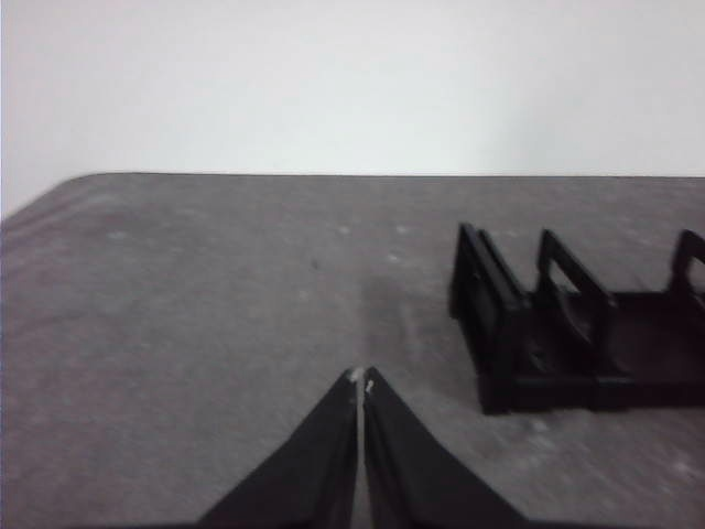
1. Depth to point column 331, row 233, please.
Somewhere near 54.1 centimetres.
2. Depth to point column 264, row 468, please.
Somewhere near 8.0 centimetres.
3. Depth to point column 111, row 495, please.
Somewhere near 25.0 centimetres.
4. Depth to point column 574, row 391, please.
Somewhere near 30.8 centimetres.
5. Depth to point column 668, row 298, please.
Somewhere near 39.8 centimetres.
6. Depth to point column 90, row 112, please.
Somewhere near 67.8 centimetres.
